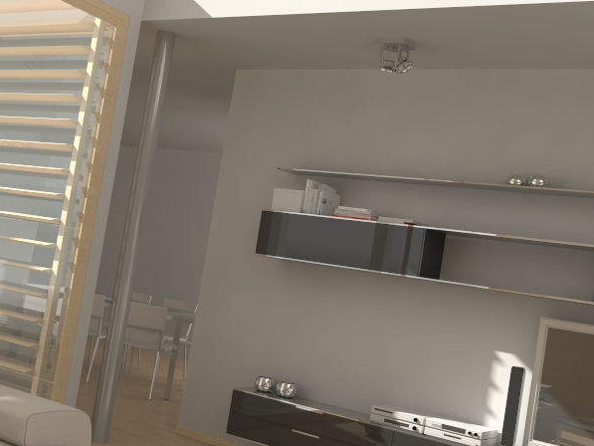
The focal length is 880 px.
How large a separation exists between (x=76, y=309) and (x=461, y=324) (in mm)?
2350

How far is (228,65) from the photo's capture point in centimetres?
646

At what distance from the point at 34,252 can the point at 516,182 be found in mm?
2829

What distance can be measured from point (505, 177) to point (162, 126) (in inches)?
215

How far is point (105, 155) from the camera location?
5.47 m

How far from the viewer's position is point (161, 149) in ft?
39.2

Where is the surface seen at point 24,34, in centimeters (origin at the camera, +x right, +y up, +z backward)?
(-151, 105, -487)

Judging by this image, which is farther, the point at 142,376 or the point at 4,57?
the point at 142,376

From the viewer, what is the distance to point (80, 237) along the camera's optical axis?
5358 millimetres

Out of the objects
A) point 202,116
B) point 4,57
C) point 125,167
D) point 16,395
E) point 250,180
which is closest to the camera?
point 16,395

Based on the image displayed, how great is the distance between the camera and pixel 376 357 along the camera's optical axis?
562cm

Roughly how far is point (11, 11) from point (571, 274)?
3.44 m

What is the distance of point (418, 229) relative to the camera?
5.26m

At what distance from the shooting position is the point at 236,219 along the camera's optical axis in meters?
6.37

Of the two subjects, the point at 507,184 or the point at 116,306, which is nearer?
the point at 507,184

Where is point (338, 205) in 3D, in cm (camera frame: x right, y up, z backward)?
(28, 12, -589)

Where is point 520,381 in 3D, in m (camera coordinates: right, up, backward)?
(1.26, -0.89, -4.98)

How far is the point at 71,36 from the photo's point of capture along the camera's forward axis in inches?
203

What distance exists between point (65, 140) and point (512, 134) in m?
2.67

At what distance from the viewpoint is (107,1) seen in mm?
5362

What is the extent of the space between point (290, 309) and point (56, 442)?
8.98ft

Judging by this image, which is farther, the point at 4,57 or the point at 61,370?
the point at 61,370

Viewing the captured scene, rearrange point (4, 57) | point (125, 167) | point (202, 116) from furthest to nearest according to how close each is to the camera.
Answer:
1. point (125, 167)
2. point (202, 116)
3. point (4, 57)
